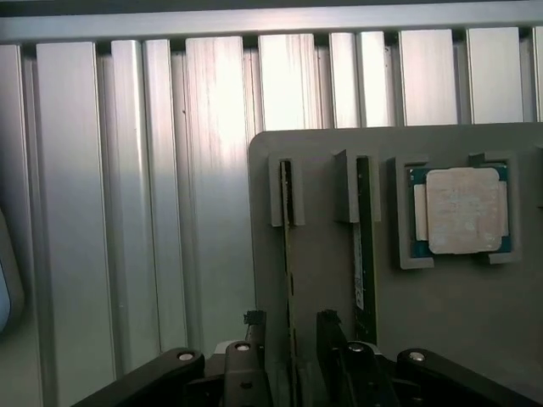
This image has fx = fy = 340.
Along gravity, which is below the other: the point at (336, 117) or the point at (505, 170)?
The point at (336, 117).

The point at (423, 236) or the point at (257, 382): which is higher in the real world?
The point at (257, 382).

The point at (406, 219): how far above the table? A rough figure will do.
19 mm.

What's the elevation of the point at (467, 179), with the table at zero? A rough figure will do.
23 mm.

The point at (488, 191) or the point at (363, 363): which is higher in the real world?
The point at (363, 363).

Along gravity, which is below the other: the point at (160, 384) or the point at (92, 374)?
The point at (92, 374).

